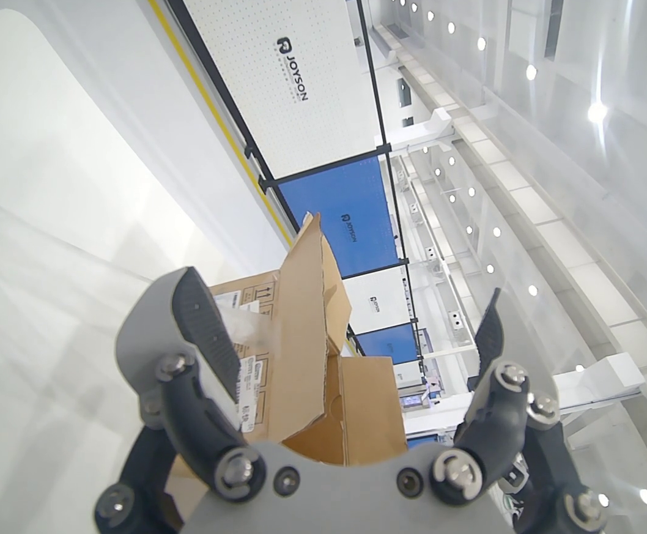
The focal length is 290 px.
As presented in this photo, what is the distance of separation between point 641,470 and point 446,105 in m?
7.466

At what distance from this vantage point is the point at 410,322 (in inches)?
167.60

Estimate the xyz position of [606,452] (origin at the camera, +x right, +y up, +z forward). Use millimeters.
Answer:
(4513, -2990, 3907)

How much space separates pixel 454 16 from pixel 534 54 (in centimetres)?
253.9

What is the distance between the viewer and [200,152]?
6.120 ft

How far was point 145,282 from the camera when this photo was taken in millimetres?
403

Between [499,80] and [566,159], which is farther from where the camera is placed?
[499,80]

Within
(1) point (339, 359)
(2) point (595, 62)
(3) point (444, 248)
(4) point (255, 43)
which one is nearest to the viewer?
(1) point (339, 359)

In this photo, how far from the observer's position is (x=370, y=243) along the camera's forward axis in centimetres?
320.8

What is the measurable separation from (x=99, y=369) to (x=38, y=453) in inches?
3.46

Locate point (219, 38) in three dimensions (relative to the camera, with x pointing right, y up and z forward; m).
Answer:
(-0.673, 1.469, 1.912)

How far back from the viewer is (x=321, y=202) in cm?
282.2

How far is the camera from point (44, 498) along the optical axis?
0.234m

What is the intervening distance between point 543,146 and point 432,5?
4.572 m

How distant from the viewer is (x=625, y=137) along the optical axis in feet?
10.648

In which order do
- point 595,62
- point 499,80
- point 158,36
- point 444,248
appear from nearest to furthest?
point 158,36 < point 595,62 < point 499,80 < point 444,248

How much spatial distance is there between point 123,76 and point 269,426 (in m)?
1.708

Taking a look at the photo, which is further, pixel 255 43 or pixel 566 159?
pixel 566 159

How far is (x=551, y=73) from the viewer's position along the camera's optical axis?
411.2cm

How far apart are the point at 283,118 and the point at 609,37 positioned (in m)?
4.245

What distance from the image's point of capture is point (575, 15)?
3.384m

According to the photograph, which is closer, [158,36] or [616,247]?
[158,36]

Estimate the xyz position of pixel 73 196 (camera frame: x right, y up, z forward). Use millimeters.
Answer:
(-276, 78, 333)
